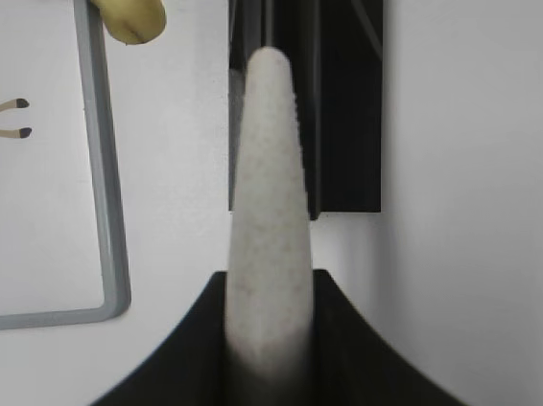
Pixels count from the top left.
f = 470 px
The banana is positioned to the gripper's left.
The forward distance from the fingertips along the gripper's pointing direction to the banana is 0.171 m.
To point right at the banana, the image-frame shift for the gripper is up.
